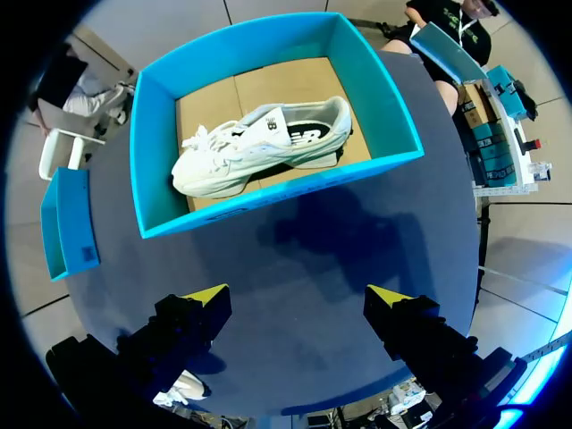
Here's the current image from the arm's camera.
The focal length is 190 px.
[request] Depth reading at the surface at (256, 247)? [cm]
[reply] 32.3 cm
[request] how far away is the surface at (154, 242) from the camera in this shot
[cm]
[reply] 31.4 cm
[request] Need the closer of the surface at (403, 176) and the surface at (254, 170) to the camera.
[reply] The surface at (254, 170)
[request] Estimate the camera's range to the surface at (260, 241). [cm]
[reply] 32.3 cm
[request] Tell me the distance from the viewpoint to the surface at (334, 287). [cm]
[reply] 33.3 cm
